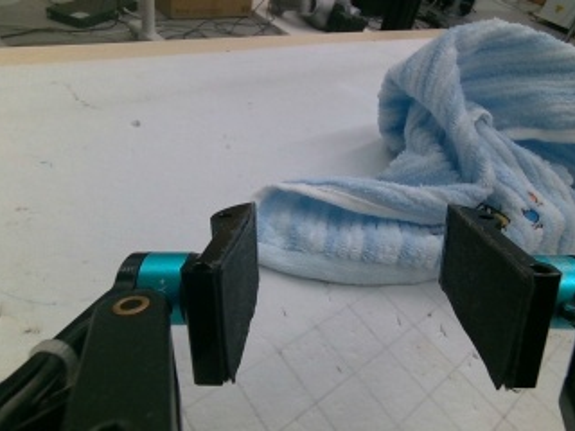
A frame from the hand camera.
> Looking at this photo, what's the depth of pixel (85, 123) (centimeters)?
Somewhere near 24 cm.
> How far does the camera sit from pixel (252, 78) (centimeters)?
That's 33 cm.
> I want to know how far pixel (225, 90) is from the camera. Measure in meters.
Somewhere near 0.30 m.
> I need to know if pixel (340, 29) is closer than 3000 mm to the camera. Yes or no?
yes
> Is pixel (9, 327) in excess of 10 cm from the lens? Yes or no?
yes
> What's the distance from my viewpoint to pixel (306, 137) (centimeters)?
Roughly 28 cm from the viewpoint.
